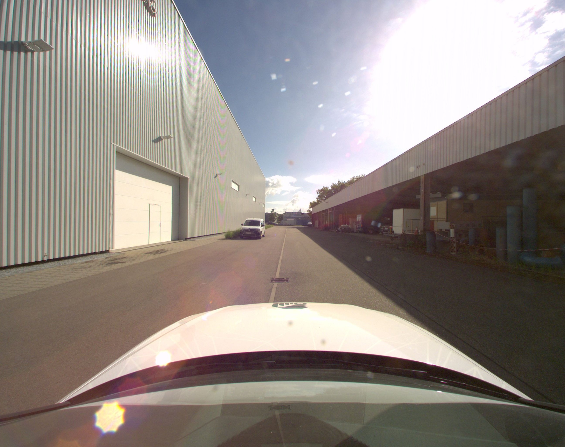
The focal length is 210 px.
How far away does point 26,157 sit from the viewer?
5766 mm

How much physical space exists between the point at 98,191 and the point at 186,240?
722cm

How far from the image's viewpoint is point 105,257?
765 centimetres

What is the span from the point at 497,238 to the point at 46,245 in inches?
578

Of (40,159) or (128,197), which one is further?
(128,197)

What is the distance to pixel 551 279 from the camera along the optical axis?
5.16 metres

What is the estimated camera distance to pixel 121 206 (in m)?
9.89

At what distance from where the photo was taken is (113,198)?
8623 mm

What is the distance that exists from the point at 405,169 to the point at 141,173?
15.1m

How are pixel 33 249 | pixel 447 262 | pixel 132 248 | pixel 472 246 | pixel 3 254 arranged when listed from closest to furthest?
pixel 3 254 → pixel 33 249 → pixel 447 262 → pixel 472 246 → pixel 132 248

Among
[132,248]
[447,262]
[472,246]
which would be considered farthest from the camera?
[132,248]

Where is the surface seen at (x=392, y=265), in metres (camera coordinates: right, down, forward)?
(3.48, 1.42, 6.98)

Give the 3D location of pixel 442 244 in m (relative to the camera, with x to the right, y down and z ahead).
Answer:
(7.84, 1.13, 10.63)

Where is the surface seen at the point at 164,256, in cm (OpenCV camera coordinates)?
(-497, 136, 859)

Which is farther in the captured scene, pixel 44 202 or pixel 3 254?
pixel 44 202

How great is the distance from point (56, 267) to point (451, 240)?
1390 cm

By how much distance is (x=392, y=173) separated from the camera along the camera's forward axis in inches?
573

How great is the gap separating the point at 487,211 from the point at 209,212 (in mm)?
19737

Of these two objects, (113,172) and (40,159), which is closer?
(40,159)

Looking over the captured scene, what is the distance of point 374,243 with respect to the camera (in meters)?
14.3

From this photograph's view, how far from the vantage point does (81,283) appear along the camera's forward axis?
4.76 metres

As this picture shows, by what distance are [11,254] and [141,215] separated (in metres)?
5.91

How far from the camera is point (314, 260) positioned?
8323 mm
